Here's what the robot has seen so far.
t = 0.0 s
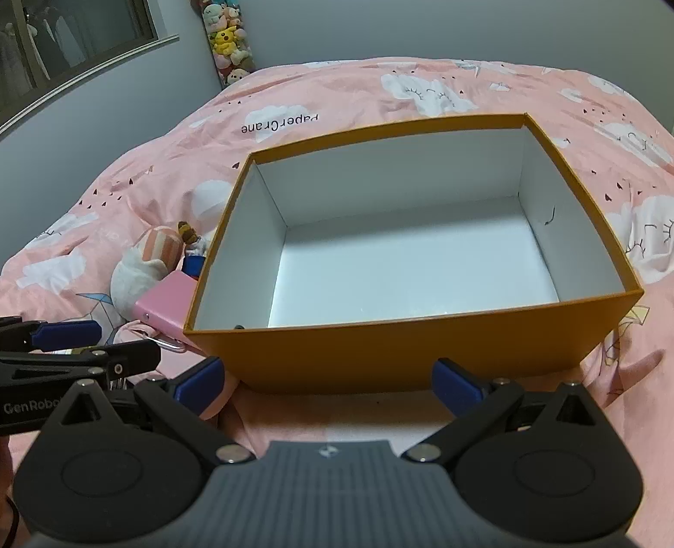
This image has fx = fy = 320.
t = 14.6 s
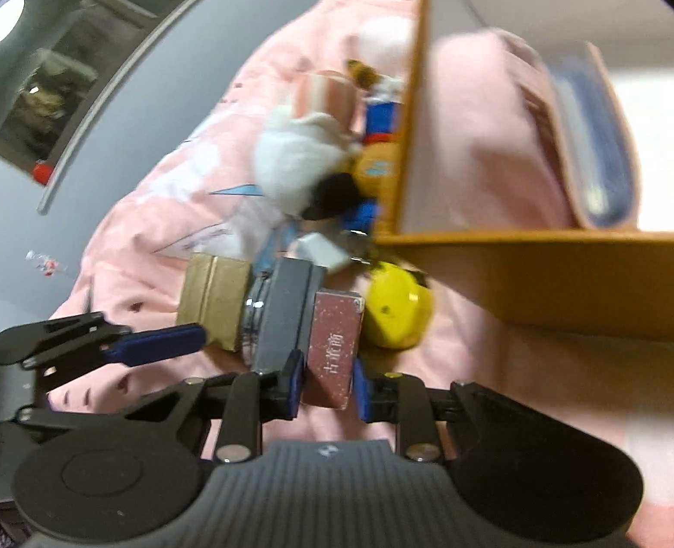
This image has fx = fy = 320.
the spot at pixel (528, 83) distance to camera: 7 centimeters
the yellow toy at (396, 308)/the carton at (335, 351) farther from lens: the yellow toy
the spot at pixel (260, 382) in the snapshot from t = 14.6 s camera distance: 10 centimeters
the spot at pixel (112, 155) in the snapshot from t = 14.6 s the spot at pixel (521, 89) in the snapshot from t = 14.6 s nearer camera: the spot at pixel (521, 89) in the snapshot from t = 14.6 s
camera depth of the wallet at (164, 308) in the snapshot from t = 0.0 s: 28 centimeters
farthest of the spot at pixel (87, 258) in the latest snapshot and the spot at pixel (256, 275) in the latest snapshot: the spot at pixel (87, 258) in the latest snapshot
